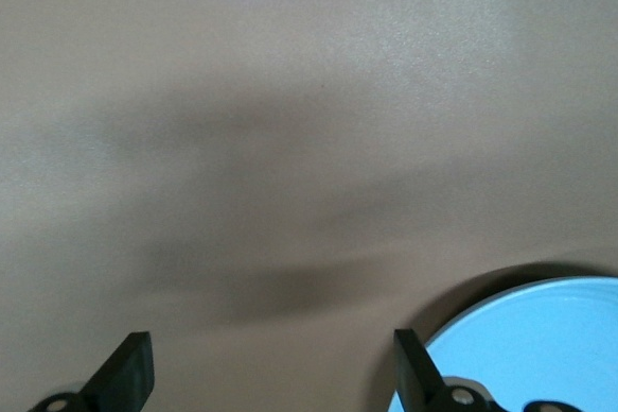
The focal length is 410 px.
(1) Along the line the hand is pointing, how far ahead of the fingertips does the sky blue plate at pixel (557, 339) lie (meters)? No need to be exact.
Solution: Approximately 0.06 meters.
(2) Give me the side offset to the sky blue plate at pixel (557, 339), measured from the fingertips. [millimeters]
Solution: Right 154 millimeters.
